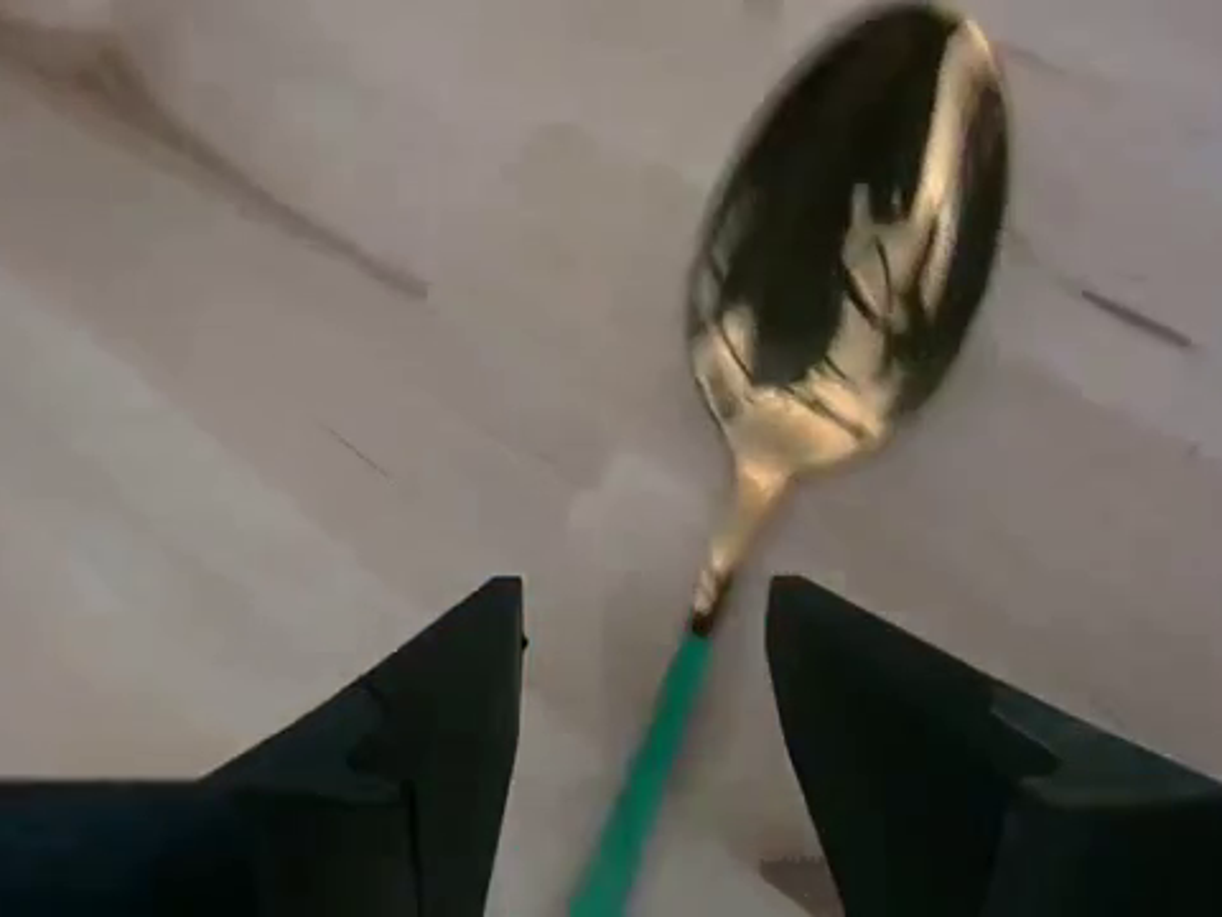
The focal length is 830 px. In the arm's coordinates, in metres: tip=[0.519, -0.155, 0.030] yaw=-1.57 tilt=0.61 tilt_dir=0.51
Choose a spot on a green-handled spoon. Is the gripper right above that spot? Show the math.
Green-handled spoon: pixel (828, 281)
Where the gripper would land: (686, 606)
Gap right in the image ≈ 0.025 m
Gap up in the image ≈ 0.051 m
Image right, in the arm's axes = (cos(yaw), sin(yaw)) = (cos(-1.57), sin(-1.57)) = (0.001, -1.000)
Image up, in the arm's axes = (-sin(yaw), cos(yaw)) = (1.000, 0.001)
Move = gap right × image right + gap up × image up = 0.025 × (0.001, -1.000) + 0.051 × (1.000, 0.001) = (0.051, -0.025) m
Target = tip + move = (0.519, -0.155) + (0.051, -0.025) = (0.570, -0.180) m
Distance to move = √(0.051² + (-0.025)²) = 0.057 m
Lined up (within 0.02 m)? 0.057 ≥ 0.02, so no
